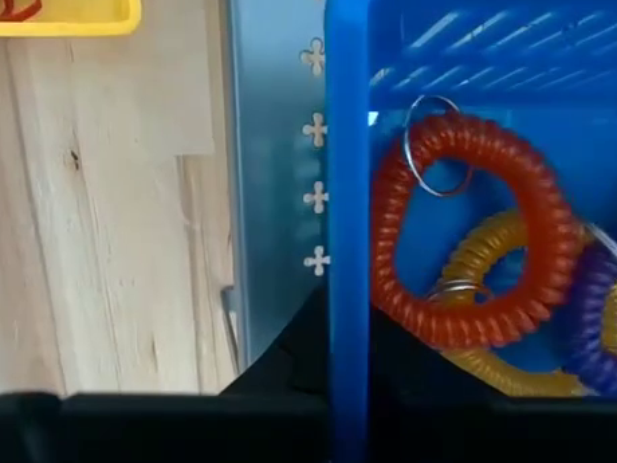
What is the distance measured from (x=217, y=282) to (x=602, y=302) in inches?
8.00

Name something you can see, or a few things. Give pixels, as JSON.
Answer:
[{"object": "blue basket", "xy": [494, 69]}]

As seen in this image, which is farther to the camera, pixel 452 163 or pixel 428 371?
pixel 452 163

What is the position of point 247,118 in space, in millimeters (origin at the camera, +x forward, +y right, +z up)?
(95, -13, 25)

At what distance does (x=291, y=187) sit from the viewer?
0.10m

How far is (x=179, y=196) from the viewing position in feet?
0.81

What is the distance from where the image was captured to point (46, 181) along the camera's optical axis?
0.23 meters

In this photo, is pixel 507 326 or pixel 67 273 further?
pixel 67 273

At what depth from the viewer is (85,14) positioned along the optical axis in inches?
8.30

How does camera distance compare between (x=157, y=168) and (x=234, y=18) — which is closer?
(x=234, y=18)

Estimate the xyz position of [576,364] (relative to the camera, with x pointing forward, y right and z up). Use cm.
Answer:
(10.0, 6.1, -3.0)

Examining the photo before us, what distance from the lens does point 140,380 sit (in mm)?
261

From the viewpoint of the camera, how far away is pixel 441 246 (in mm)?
120

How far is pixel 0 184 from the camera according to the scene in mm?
219

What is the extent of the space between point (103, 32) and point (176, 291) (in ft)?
0.47

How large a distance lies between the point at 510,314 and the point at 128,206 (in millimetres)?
205

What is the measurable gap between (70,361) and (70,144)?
12.4 cm

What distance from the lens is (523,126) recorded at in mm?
116
